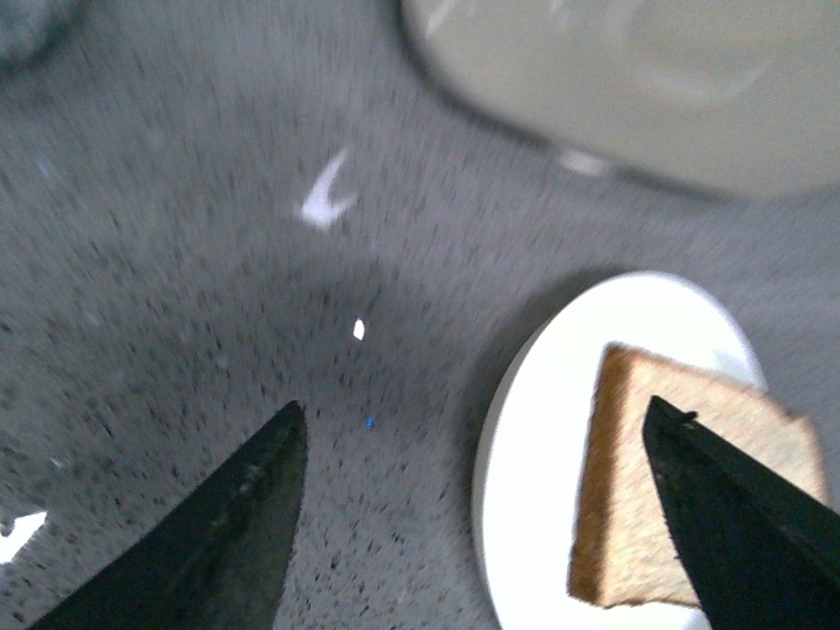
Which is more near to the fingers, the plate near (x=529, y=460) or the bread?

plate

